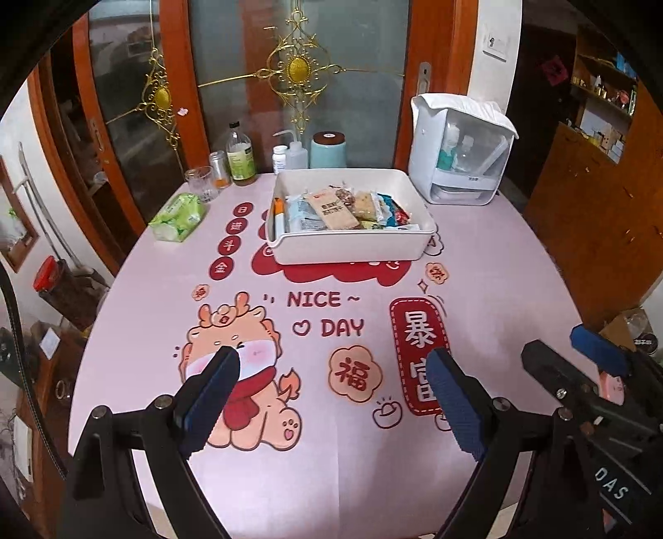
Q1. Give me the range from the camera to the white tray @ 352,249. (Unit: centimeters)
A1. Roughly 45.6 cm from the viewpoint.

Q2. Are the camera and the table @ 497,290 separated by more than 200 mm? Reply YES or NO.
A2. YES.

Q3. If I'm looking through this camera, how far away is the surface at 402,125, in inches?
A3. About 24.7 in.

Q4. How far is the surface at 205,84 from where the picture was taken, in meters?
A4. I'd say 0.501 m.

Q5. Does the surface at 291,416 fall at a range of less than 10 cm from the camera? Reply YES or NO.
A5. NO.

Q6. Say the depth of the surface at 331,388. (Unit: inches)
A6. 13.4 in or so.

